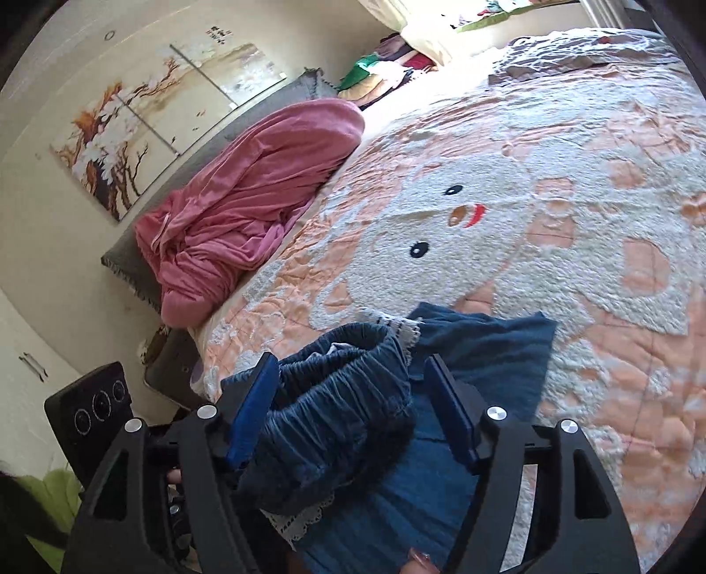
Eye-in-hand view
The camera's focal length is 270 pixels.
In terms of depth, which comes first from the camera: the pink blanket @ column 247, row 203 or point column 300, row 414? point column 300, row 414
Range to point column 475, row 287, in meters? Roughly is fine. 0.22 m
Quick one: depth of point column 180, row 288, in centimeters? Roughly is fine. 69 cm
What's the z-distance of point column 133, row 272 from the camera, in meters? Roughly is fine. 1.20 m
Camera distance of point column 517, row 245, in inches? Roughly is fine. 8 in
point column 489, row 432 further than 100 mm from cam no
